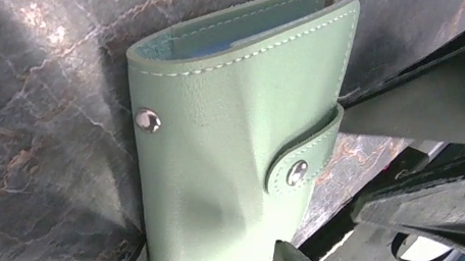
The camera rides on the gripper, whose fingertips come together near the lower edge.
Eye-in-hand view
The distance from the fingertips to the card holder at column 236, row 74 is 6.4 centimeters.
